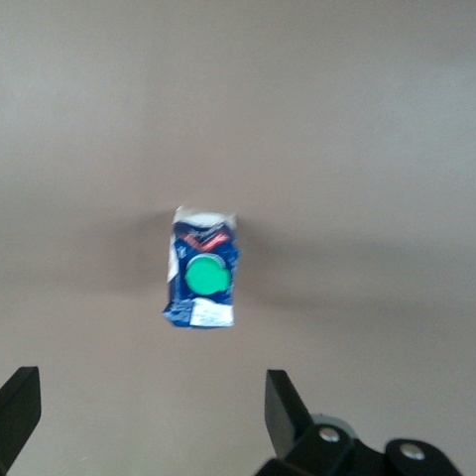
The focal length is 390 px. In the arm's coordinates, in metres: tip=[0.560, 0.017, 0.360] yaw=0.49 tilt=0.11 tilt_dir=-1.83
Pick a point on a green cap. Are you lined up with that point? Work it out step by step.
Green cap: at (206, 277)
Where the gripper would land: (182, 269)
Error right in the image ≈ 0.020 m
Error up in the image ≈ -0.004 m
Image right, in the arm's axes = (cos(yaw), sin(yaw)) = (cos(0.49), sin(0.49)) = (0.882, 0.471)
Image up, in the arm's axes = (-sin(yaw), cos(yaw)) = (-0.471, 0.882)
Move = error right * image right + error up * image up = 0.020 * (0.882, 0.471) + (-0.004) * (-0.471, 0.882) = (0.020, 0.006) m
Goal = tip + move = (0.560, 0.017) + (0.020, 0.006) = (0.580, 0.023) m
Distance to move = sqrt(0.020^2 + 0.006^2) = 0.021 m
Lined up (within 0.02 m)? 0.021 >= 0.02, so no
